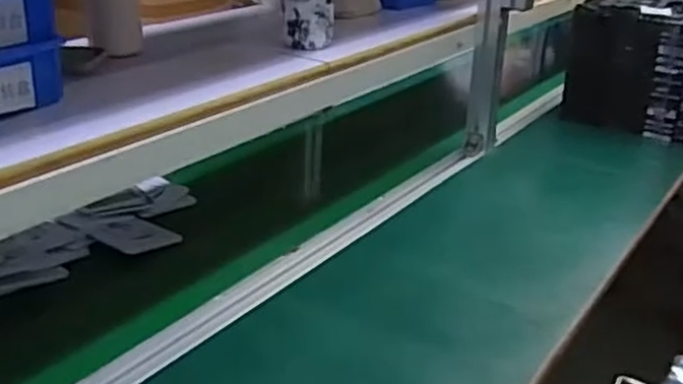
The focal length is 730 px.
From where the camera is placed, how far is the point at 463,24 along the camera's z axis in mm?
1156

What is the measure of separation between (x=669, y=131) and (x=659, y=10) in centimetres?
21.9

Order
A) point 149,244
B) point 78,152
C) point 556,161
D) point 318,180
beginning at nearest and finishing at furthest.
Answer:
1. point 78,152
2. point 149,244
3. point 556,161
4. point 318,180

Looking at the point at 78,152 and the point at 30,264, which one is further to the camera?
the point at 30,264

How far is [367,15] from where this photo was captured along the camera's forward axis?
1122mm

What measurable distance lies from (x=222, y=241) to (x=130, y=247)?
0.131 meters

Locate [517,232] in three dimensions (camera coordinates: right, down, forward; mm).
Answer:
(241, 56, 997)

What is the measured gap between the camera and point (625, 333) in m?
1.929

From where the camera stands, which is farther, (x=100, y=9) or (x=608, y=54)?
(x=608, y=54)

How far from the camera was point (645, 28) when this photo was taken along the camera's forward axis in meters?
1.281

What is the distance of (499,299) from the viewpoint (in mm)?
812

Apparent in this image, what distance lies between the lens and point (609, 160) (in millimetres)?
1278

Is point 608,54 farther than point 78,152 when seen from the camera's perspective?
Yes

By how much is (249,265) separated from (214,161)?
30.5 cm

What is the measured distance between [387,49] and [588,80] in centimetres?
57.3

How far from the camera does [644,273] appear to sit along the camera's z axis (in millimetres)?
1865

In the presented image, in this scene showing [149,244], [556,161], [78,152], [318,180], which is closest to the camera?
[78,152]

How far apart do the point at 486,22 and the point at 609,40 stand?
316 mm

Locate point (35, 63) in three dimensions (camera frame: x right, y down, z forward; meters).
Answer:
(-0.276, -0.116, 0.653)

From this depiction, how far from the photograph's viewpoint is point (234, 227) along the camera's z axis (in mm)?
978

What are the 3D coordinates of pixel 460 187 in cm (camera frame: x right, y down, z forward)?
(18.3, -0.7, 111.9)

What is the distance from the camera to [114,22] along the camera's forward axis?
0.819 m

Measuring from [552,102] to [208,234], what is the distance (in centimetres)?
75.2
